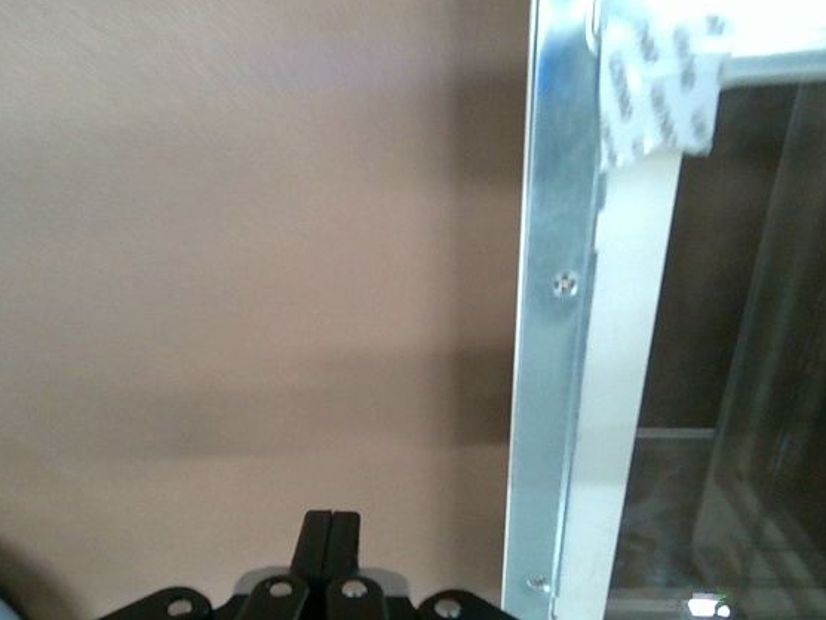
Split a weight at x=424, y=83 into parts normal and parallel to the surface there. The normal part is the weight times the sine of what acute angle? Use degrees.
90 degrees

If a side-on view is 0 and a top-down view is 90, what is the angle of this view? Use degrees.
67 degrees

